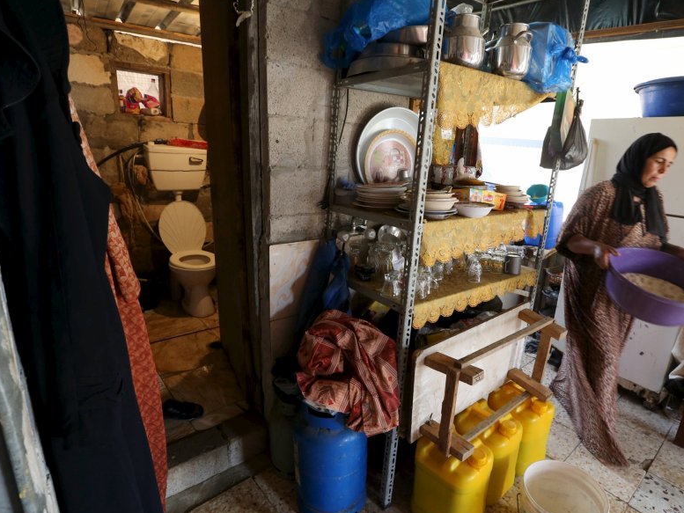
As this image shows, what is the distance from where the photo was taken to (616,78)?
7.31 ft

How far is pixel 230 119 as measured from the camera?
1.67 metres

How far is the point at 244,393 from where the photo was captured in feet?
6.77

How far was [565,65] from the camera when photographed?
55.0 inches

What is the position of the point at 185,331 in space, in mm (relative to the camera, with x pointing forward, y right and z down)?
(2766, -1072, 519)

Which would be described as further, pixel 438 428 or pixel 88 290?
pixel 438 428

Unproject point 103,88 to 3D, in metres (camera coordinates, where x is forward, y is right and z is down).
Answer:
(3.16, -1.83, -1.30)

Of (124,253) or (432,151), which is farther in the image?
(432,151)

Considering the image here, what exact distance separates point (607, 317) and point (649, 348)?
0.69 metres

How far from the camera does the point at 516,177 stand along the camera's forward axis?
9.71ft

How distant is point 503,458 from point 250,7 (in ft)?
6.35

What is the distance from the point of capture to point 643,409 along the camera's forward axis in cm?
216

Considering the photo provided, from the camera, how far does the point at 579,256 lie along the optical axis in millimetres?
1651

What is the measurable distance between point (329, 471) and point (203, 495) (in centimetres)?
61

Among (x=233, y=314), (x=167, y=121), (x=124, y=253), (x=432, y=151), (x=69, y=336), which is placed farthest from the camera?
(x=167, y=121)

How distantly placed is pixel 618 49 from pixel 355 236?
2144 millimetres

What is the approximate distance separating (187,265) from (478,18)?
2422 millimetres

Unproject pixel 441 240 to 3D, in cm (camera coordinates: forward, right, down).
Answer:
(132, 35, -6)

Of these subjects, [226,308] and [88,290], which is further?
[226,308]

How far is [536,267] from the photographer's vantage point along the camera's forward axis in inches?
73.1

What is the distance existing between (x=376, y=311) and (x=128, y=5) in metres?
2.94

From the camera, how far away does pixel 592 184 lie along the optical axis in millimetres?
2026

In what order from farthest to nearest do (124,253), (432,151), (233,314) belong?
(233,314)
(432,151)
(124,253)
